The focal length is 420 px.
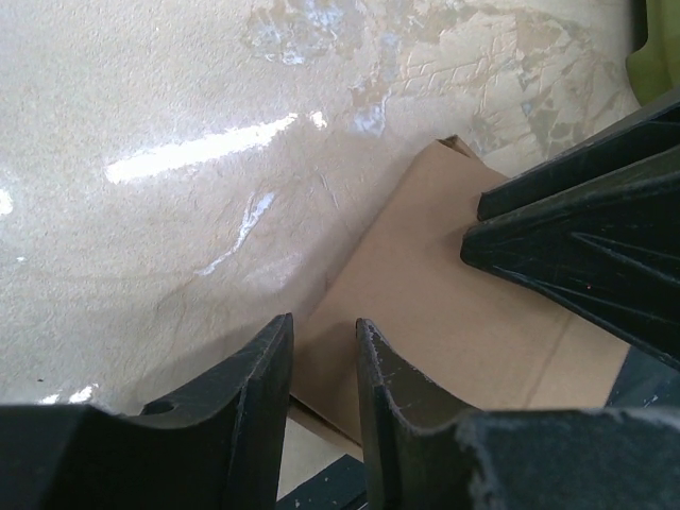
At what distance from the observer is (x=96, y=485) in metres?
0.036

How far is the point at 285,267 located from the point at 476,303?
0.079 m

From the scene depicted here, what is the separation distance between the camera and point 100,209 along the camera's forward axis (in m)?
0.145

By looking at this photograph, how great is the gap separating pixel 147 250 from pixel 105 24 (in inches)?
3.17

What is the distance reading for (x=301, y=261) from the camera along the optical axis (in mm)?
180

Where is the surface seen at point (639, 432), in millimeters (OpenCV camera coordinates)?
(23, 14, 32)

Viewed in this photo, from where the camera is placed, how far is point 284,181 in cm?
17.6

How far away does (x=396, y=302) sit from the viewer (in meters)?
0.163

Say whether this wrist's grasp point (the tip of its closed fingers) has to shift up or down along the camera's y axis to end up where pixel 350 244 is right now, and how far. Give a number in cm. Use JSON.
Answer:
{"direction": "up", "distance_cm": 3.1}

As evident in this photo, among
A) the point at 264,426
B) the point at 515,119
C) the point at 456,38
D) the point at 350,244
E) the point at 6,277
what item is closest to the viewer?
the point at 264,426

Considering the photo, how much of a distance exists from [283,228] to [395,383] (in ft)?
0.339

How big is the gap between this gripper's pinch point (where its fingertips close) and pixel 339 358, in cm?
1.8

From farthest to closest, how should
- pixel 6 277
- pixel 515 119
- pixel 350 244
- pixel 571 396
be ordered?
pixel 515 119 > pixel 350 244 > pixel 571 396 > pixel 6 277

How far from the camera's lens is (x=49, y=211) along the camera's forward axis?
13.8 centimetres

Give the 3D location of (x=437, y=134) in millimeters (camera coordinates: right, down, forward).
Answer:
(47, -64, 213)

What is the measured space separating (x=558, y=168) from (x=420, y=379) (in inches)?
3.76

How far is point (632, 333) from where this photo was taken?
0.392 feet

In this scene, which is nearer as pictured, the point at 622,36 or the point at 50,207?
the point at 50,207

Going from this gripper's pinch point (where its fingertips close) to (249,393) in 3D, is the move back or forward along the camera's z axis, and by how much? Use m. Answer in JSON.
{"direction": "back", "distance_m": 0.067}

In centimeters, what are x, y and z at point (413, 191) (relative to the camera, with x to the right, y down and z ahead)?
(2.8, -2.8, 17.5)

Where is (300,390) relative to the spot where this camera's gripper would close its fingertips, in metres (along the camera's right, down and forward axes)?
(-0.009, 0.025, 0.008)

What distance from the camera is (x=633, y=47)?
292mm

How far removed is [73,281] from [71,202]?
0.027m

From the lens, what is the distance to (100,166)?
14.4 cm

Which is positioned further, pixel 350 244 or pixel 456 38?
pixel 456 38

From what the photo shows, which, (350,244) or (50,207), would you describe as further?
(350,244)

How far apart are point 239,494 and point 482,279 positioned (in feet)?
0.401
